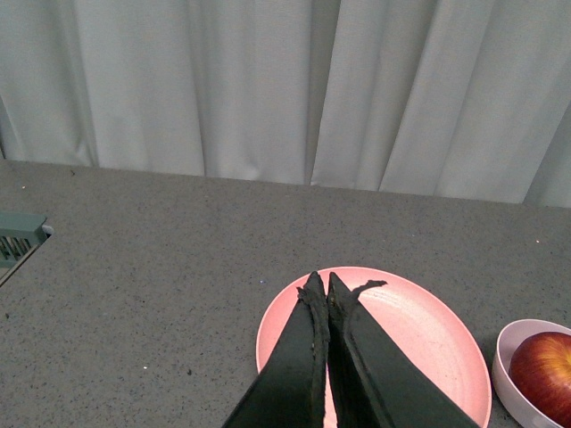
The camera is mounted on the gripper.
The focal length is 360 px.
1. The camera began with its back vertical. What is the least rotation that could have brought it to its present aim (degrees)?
Approximately 35°.
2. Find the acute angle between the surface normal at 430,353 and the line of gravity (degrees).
Approximately 6°.
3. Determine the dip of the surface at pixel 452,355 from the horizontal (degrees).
Approximately 28°.
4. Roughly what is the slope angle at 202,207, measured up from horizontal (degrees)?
Approximately 0°.
